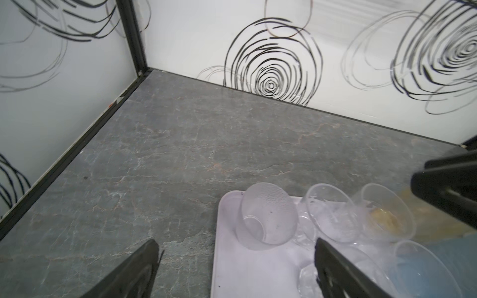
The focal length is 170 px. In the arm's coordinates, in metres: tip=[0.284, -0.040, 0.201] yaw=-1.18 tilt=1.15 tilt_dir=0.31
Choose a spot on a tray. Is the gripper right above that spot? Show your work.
Tray: at (249, 273)
Spot straight below the gripper: (209, 277)
Offset right in the image: about 0.061 m
Offset up in the image: about 0.005 m
Image right, in the arm's axes = (cos(yaw), sin(yaw)) = (cos(-1.18), sin(-1.18)) = (0.381, -0.925)
Image up, in the arm's axes = (-sin(yaw), cos(yaw)) = (0.925, 0.381)
Move = offset right * image right + offset up * image up = 0.061 * (0.381, -0.925) + 0.005 * (0.925, 0.381) = (0.028, -0.055) m
New position = tip + move = (0.284, -0.040) + (0.028, -0.055) = (0.312, -0.095) m
Distance to move = sqrt(0.028^2 + (-0.055)^2) = 0.062 m
Lined up (within 0.02 m)? 0.062 >= 0.02, so no
